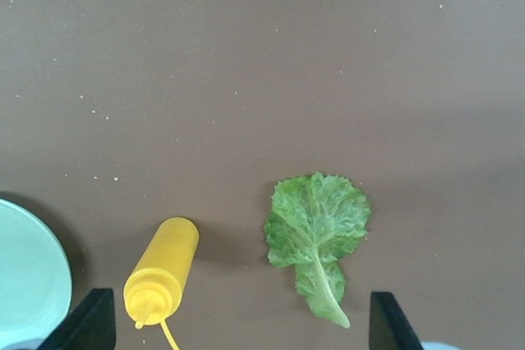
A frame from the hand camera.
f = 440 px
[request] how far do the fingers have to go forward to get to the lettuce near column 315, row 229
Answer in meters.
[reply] 0.305 meters
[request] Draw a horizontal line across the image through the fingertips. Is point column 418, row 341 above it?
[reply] nope
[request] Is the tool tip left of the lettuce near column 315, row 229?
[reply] yep
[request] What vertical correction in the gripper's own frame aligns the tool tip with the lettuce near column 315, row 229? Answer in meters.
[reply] 0.070 meters down
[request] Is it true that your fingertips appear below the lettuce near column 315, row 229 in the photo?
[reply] yep
